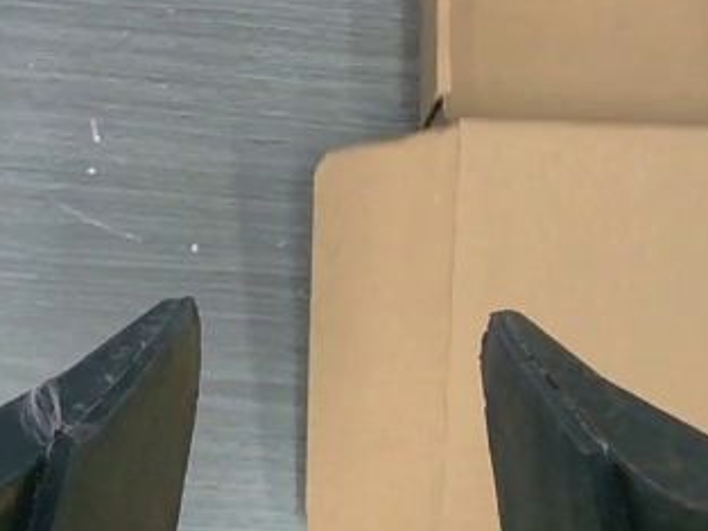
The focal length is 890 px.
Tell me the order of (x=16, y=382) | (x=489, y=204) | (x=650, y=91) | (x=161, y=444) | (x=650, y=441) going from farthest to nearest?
(x=650, y=91), (x=16, y=382), (x=489, y=204), (x=161, y=444), (x=650, y=441)

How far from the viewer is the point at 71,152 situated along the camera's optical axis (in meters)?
0.379

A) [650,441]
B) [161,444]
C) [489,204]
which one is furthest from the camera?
[489,204]

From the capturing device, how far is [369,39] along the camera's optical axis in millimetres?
395

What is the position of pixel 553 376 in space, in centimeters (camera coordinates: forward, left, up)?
(11.1, -2.5, -1.4)

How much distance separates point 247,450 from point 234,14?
19.0cm

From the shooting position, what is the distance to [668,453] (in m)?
0.086

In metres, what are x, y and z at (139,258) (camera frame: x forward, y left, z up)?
(0.378, 0.092, 0.003)

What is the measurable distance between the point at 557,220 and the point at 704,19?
5.79 inches

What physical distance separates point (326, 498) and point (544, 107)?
0.639 ft

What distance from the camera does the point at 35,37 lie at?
0.381 m

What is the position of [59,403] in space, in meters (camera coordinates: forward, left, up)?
(0.099, 0.033, -0.015)

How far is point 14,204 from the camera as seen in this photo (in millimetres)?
375

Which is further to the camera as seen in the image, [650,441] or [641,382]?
[641,382]

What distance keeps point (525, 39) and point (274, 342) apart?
0.583 feet

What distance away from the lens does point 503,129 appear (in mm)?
331

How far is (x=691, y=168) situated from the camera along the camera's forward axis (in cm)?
34.6

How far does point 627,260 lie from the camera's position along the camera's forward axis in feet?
1.145

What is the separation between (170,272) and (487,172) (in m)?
0.141

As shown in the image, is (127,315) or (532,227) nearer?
(532,227)

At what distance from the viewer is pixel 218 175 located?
1.258 feet

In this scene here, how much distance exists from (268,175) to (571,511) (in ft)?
1.006

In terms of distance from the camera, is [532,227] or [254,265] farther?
[254,265]
